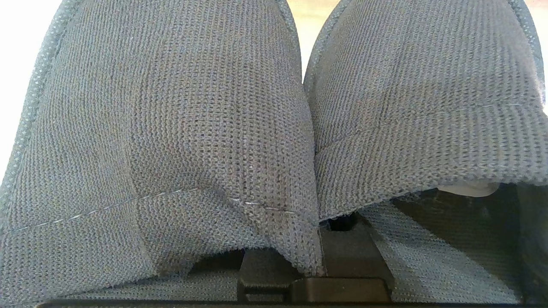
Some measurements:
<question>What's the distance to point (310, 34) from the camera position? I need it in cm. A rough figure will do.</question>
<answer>The camera is 54 cm from point (310, 34).</answer>
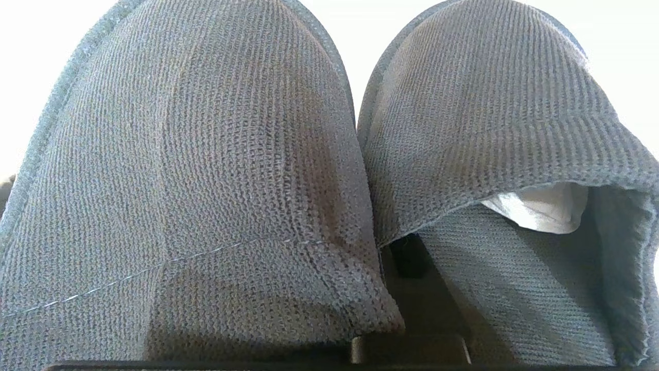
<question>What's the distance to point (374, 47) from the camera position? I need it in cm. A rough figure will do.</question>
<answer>The camera is 38 cm from point (374, 47).</answer>
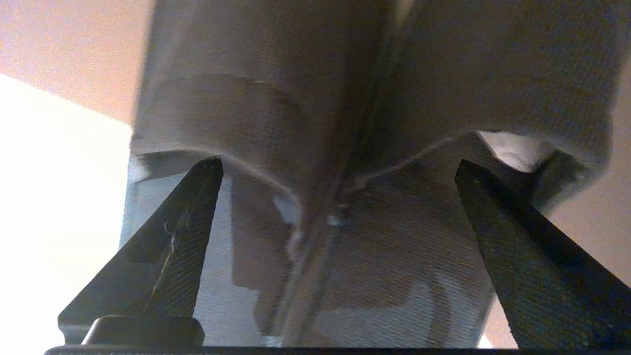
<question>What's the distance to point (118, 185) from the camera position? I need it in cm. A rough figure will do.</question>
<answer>The camera is 14 cm from point (118, 185).</answer>
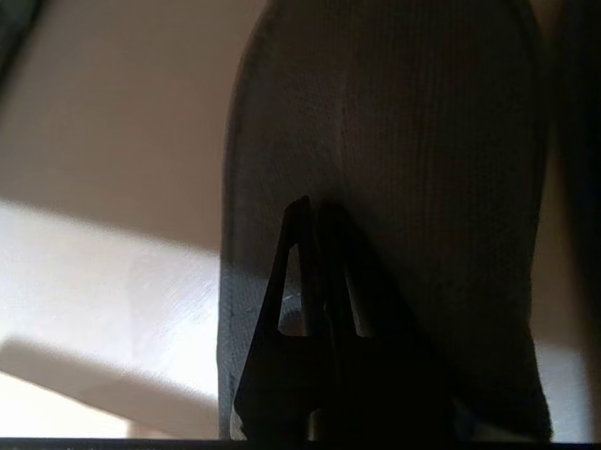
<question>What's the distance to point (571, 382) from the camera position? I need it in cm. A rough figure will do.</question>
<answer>The camera is 12 cm from point (571, 382).</answer>
